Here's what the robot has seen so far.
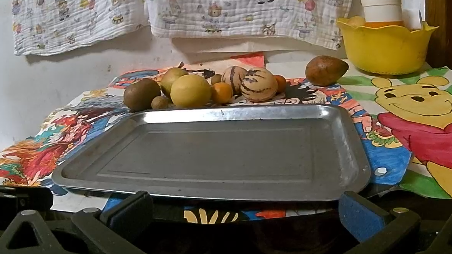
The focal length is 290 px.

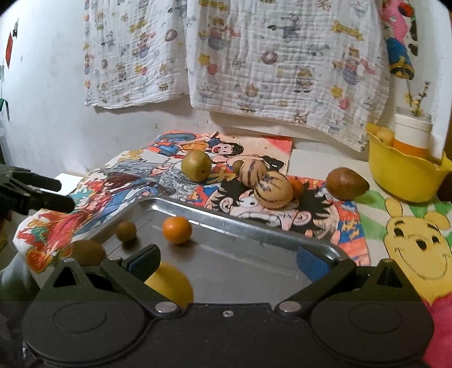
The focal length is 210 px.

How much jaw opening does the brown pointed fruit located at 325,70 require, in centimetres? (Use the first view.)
~6.6 cm.
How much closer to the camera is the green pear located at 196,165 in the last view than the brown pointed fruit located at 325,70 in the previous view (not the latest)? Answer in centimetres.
11.2 cm.
